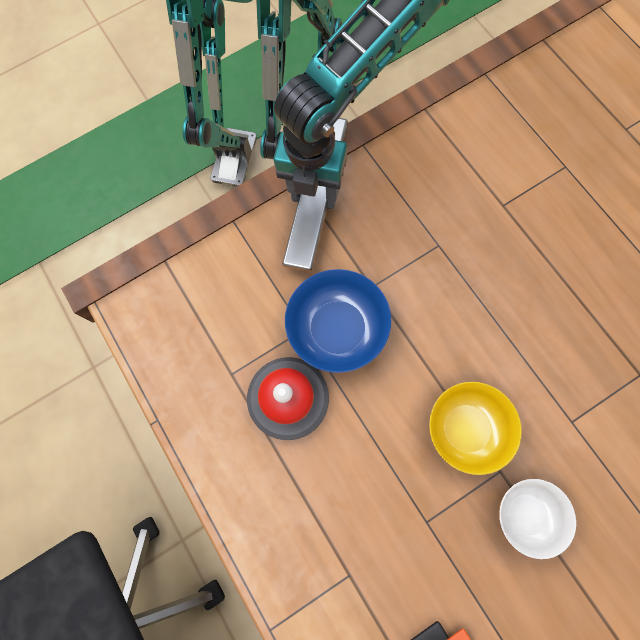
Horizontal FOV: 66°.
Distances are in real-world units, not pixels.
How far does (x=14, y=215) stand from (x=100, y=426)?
80.5 cm

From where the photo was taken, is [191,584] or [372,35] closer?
[372,35]

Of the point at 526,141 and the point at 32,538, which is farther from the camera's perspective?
the point at 32,538

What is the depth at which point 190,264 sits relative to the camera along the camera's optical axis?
0.815 m

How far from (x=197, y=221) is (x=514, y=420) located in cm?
58.1

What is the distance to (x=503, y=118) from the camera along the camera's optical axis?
0.862 m

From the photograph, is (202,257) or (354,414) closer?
(354,414)

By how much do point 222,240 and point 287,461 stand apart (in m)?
0.370

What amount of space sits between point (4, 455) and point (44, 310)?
463mm

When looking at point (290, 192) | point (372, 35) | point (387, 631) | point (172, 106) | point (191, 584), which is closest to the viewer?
point (372, 35)

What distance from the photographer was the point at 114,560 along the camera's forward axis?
143.4 cm

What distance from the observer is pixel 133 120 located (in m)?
1.790

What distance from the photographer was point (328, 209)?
831 mm

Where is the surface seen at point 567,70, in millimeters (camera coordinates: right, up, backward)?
(439, 443, -881)

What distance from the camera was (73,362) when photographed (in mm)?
1584

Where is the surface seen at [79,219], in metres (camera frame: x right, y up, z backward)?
(-0.823, 0.344, -1.699)

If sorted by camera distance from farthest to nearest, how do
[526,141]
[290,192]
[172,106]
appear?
[172,106] > [526,141] > [290,192]

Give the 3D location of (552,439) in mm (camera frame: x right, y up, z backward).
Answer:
(340, -175, -727)

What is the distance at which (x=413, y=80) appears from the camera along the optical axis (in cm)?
179.9

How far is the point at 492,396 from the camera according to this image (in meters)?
0.716

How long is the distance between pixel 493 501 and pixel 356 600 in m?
0.236

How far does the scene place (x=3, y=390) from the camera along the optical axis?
156.9 centimetres

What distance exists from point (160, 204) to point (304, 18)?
0.903 meters
